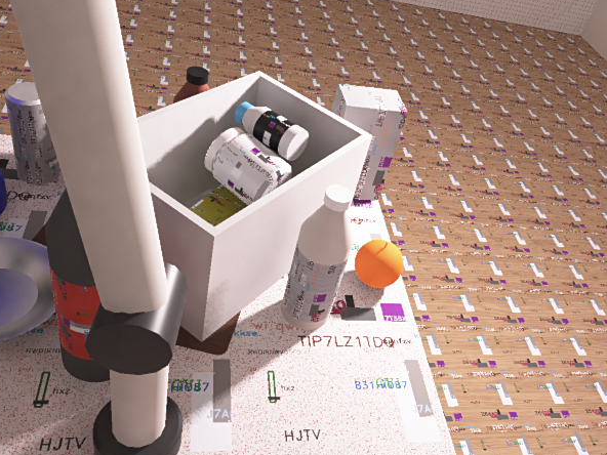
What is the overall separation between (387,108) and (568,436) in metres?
1.317

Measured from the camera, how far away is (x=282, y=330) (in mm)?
728

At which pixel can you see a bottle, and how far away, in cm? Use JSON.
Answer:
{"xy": [319, 261], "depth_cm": 65.5}

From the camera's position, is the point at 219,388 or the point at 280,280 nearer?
the point at 219,388

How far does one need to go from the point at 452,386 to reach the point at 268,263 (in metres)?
1.195

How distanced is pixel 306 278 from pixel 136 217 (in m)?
0.325

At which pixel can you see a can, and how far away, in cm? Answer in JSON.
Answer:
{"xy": [31, 135], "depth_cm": 78.3}

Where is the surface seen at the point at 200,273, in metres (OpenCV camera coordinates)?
(-0.108, 0.048, 0.626)

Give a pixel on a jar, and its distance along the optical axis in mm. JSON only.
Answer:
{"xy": [245, 165], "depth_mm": 743}

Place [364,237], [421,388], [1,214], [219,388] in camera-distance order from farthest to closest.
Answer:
[364,237]
[1,214]
[421,388]
[219,388]

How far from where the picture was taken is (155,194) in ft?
2.004

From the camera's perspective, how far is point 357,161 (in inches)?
30.98

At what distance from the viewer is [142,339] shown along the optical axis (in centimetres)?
43.0

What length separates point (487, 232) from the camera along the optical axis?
2.331 metres

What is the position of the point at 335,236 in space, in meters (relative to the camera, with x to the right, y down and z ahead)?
(0.036, 0.010, 0.640)

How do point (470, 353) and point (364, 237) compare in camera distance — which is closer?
point (364, 237)

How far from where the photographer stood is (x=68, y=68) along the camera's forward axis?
0.992 ft

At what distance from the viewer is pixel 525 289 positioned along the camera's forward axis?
6.930 ft

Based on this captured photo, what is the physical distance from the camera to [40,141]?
794 mm

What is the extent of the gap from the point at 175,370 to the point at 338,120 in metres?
0.383
